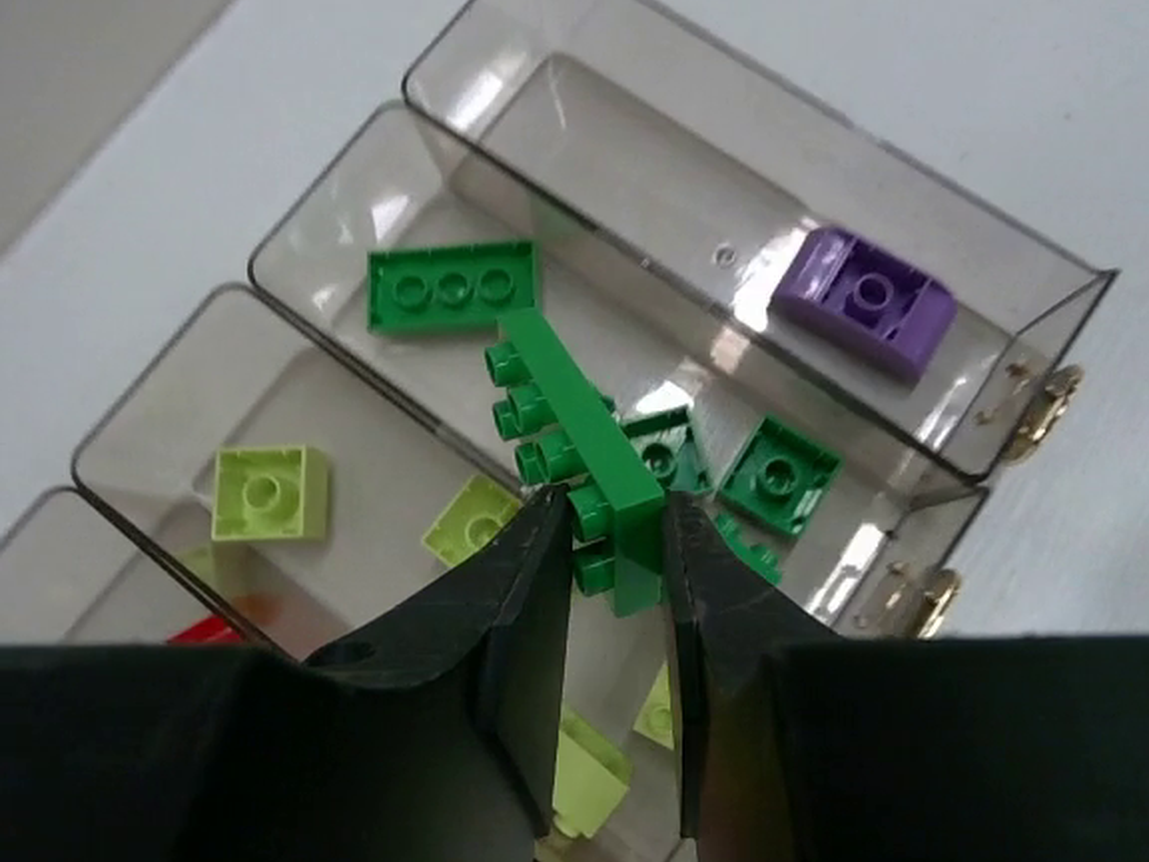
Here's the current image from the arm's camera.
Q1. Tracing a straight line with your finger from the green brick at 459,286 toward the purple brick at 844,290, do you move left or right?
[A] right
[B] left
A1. A

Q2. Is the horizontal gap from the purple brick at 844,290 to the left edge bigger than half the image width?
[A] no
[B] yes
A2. B

